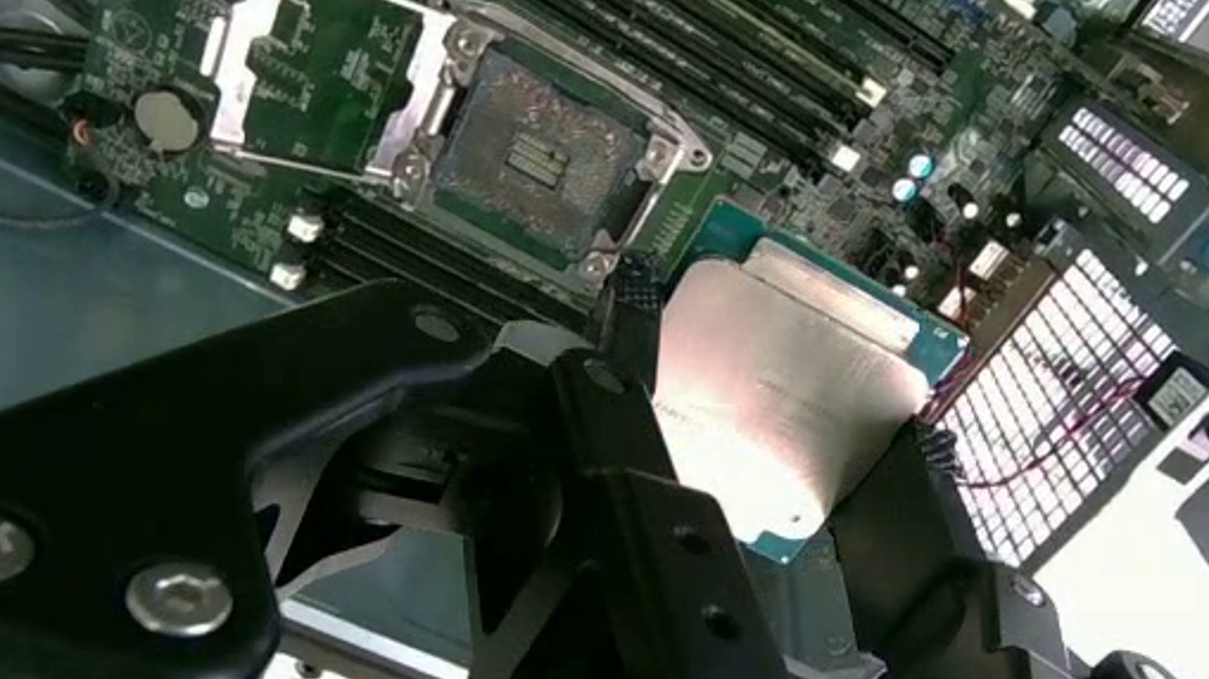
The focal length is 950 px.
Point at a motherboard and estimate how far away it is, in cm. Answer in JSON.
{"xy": [476, 93], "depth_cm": 30.9}
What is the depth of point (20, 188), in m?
0.314
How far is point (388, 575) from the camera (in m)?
0.265
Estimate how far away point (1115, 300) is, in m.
0.272
